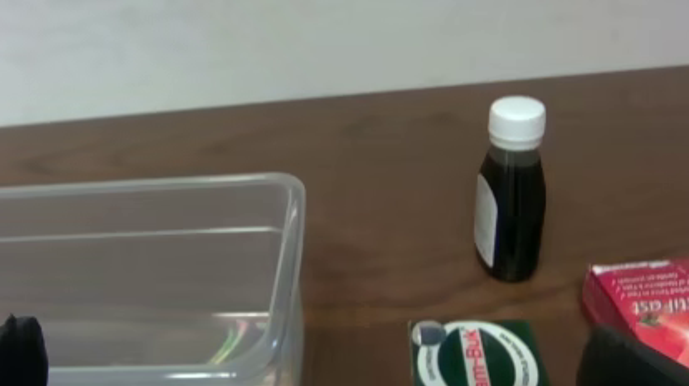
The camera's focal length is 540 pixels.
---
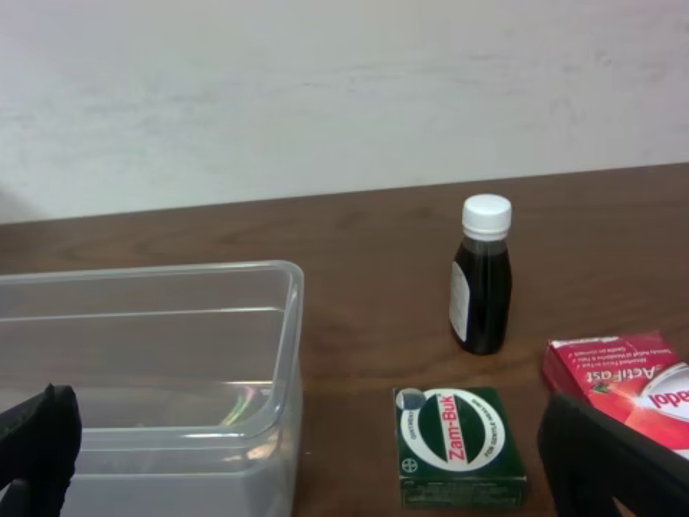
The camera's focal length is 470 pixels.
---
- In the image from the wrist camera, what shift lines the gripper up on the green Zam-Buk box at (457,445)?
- 7.9cm right, then 12.4cm down
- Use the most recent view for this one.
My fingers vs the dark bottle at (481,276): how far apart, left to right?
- 11.3cm right
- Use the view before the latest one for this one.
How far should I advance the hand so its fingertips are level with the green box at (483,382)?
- approx. 11.6cm
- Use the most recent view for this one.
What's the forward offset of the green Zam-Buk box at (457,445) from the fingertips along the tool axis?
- approx. 11.3cm
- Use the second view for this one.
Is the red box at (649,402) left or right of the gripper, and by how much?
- 18.3cm right
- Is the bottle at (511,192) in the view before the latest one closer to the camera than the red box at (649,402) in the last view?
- no
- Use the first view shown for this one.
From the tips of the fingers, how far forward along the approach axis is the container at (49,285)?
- approx. 20.5cm
